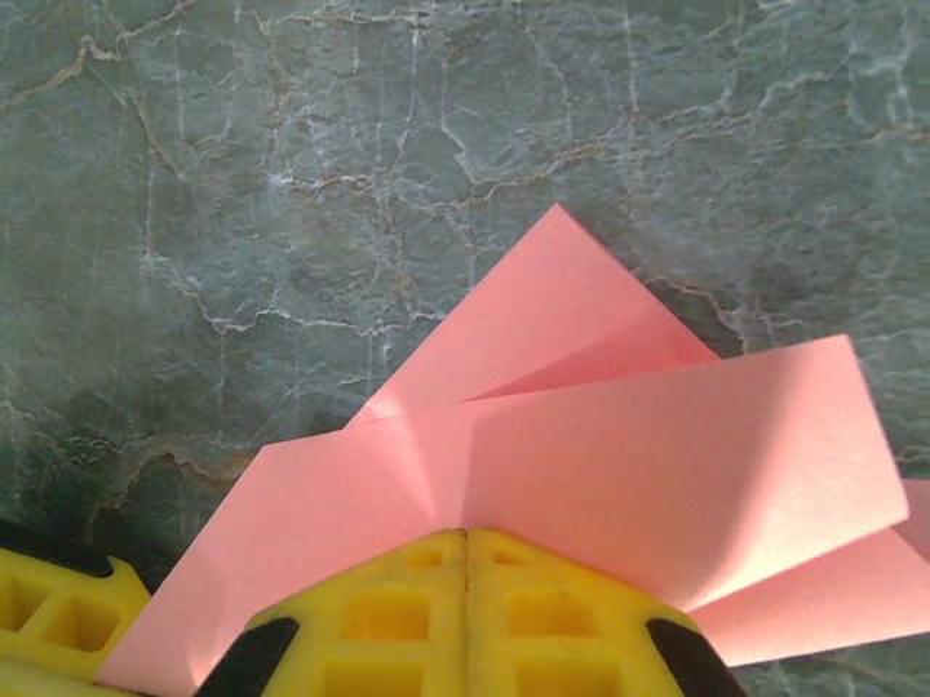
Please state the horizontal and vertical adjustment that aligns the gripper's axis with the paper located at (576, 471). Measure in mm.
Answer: Right: 14 mm; up: 23 mm.
